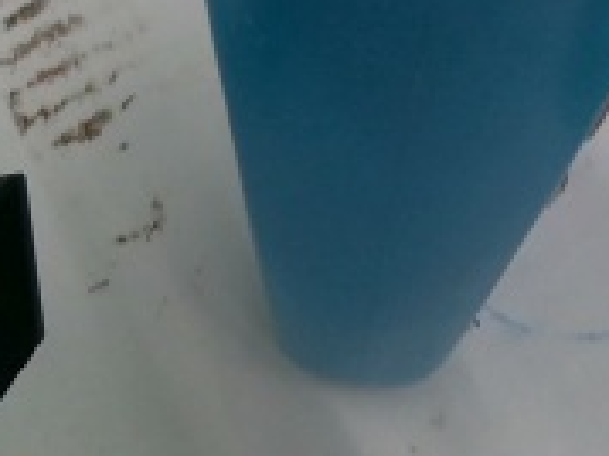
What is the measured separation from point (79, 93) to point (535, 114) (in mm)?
166

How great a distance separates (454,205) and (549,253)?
0.117 m

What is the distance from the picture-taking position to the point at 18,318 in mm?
93

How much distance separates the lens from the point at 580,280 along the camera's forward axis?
18.0cm

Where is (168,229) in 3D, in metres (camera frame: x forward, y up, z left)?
(0.187, 0.000, 0.034)

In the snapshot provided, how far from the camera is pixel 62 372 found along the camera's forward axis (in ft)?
0.576

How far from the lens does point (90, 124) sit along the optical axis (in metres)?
0.199

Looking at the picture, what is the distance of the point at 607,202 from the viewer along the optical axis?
187 mm

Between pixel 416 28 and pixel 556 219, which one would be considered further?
pixel 556 219

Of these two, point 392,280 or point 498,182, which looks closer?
point 498,182

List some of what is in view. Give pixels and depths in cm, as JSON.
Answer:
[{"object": "bottle", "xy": [447, 59], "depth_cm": 5.2}]

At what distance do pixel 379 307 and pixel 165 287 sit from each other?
0.086m

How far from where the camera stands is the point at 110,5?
0.213 meters

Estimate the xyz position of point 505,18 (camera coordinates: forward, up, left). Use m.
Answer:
(0.047, 0.014, -0.013)

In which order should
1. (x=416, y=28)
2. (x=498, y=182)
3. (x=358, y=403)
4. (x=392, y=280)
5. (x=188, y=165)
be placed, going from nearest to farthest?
(x=416, y=28) → (x=498, y=182) → (x=392, y=280) → (x=358, y=403) → (x=188, y=165)

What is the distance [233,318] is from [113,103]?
6.9 centimetres

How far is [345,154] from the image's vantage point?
6.7 centimetres

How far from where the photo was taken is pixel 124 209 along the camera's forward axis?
0.190 meters
